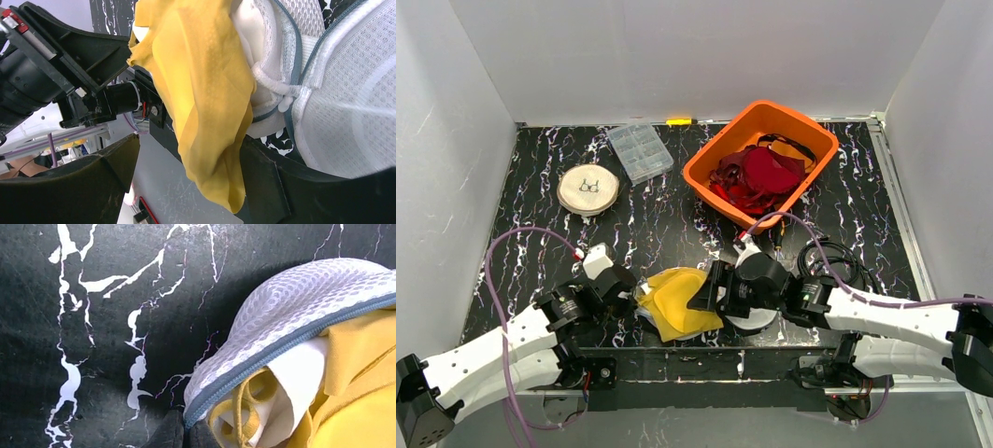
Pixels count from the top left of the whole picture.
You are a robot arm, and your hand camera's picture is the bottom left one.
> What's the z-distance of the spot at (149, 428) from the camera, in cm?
20.5 cm
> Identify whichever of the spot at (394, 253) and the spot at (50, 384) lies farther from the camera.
The spot at (394, 253)
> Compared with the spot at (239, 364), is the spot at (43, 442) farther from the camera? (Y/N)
Y
